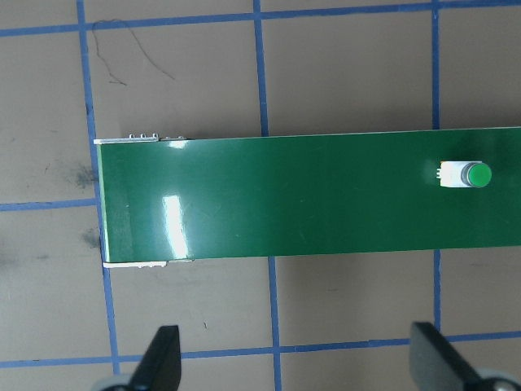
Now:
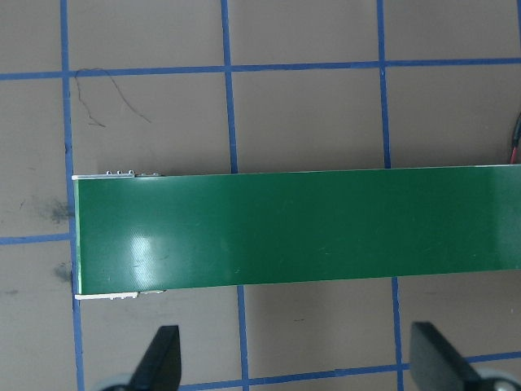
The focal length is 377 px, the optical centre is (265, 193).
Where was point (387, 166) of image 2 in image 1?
[435, 126]
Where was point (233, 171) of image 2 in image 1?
[263, 133]
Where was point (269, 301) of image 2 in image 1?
[301, 270]
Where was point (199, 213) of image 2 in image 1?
[228, 179]
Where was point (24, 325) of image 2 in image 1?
[57, 289]
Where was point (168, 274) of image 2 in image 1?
[194, 244]
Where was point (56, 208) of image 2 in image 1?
[81, 172]
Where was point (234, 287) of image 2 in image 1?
[264, 257]
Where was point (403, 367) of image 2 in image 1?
hidden
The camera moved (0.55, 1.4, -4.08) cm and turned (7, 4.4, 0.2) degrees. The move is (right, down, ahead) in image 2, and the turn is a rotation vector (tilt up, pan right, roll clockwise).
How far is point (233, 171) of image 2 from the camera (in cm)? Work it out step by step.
In image 1: (263, 133)
Lens distortion: small
With the camera's turn undone = (263, 133) rotated by (-7, -4.4, -0.2) degrees = (234, 180)
Shift in y = 180 - 171 = 9 px, too small to triangulate
Depth ≈ 57.5 cm
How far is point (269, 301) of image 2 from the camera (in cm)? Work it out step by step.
In image 1: (301, 270)
Lens distortion: small
With the camera's turn undone = (301, 270) rotated by (-7, -4.4, -0.2) degrees = (273, 319)
Shift in y = 319 - 301 = 18 px
Pixels from centre = 319 - 193 = 126 px
Depth = (focal length · move down - pixels from centre · move ahead) / shift = (377 · 1.4 - 126 · (-4.08)) / 18 = (527.8 - (-514.08)) / 18 = 1041.88 / 18 = 57.9 cm
